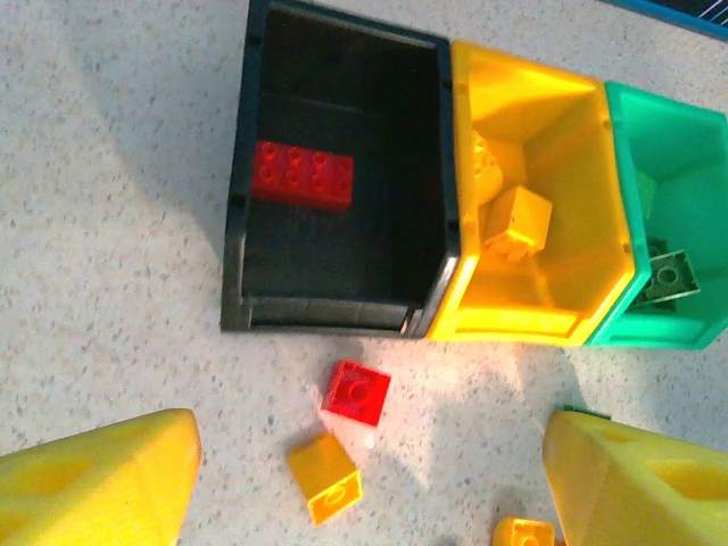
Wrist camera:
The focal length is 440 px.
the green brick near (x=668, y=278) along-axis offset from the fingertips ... 22.4 cm
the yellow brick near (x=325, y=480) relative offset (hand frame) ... left by 2.3 cm, then down by 13.5 cm, then forward by 9.3 cm
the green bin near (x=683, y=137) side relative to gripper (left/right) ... right
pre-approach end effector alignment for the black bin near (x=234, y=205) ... left by 6.3 cm, then up by 0.7 cm
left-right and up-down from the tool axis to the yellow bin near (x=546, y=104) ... right by 12.5 cm, then up by 3.7 cm
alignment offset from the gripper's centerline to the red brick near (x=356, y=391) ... left by 0.8 cm, then down by 10.9 cm
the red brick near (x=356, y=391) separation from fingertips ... 17.3 cm
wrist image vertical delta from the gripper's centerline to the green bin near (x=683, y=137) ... up by 1.1 cm
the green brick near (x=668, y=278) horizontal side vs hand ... right
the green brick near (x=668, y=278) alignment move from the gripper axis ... right by 22.0 cm, then down by 7.8 cm
